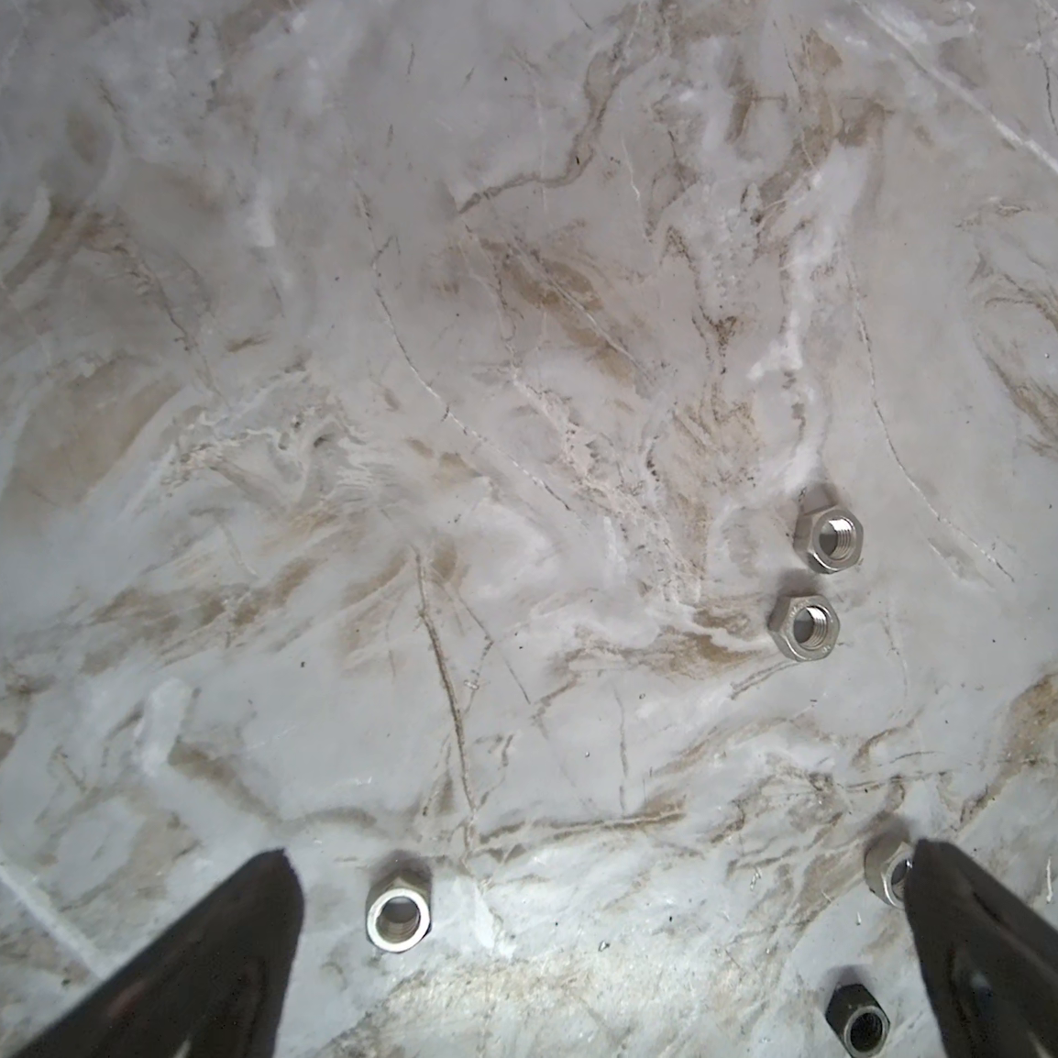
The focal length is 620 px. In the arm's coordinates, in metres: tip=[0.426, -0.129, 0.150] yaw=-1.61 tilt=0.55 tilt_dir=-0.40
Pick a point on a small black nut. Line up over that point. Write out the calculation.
Small black nut: at (854, 1014)
Going straight down, the gripper lands at: (521, 702)
Gap right in the image ≈ 0.131 m
Gap up in the image ≈ -0.119 m
Image right, in the arm's axes = (cos(yaw), sin(yaw)) = (cos(-1.61), sin(-1.61)) = (-0.039, -0.999)
Image up, in the arm's axes = (-sin(yaw), cos(yaw)) = (0.999, -0.039)
Move = gap right × image right + gap up × image up = 0.131 × (-0.039, -0.999) + (-0.119) × (0.999, -0.039) = (-0.124, -0.126) m
Target = tip + move = (0.426, -0.129) + (-0.124, -0.126) = (0.302, -0.255) m
Length of the move = √((-0.124)² + (-0.126)²) = 0.177 m
Already lined up (within 0.02 m)? 0.177 ≥ 0.02, so no
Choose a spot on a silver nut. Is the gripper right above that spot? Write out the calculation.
Silver nut: at (805, 620)
Going straight down, the gripper lands at: (521, 702)
Gap right in the image ≈ 0.115 m
Gap up in the image ≈ 0.026 m
Image right, in the arm's axes = (cos(yaw), sin(yaw)) = (cos(-1.61), sin(-1.61)) = (-0.039, -0.999)
Image up, in the arm's axes = (-sin(yaw), cos(yaw)) = (0.999, -0.039)
Move = gap right × image right + gap up × image up = 0.115 × (-0.039, -0.999) + 0.026 × (0.999, -0.039) = (0.021, -0.116) m
Target = tip + move = (0.426, -0.129) + (0.021, -0.116) = (0.447, -0.245) m
Length of the move = √(0.021² + (-0.116)²) = 0.118 m
Lined up (within 0.02 m)? 0.118 ≥ 0.02, so no
